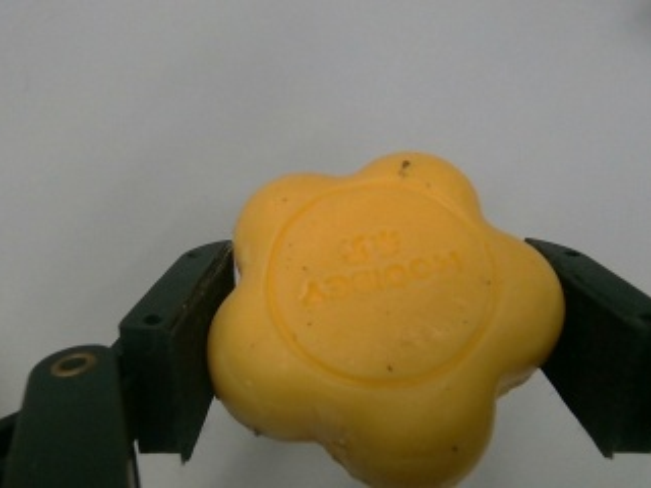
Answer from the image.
**Question:** Camera distance of pixel 593,190?
1: 15.9cm
2: 50.6cm
3: 28.3cm
**Answer:** 1

**Question:** Camera distance of the yellow-orange soap at 383,318?
1: 10.3cm
2: 6.6cm
**Answer:** 2

**Question:** Camera distance of pixel 27,29?
1: 18.9cm
2: 40.2cm
**Answer:** 1

**Question:** Camera distance of pixel 509,84?
1: 35.2cm
2: 17.3cm
3: 4.2cm
4: 8.5cm
**Answer:** 2

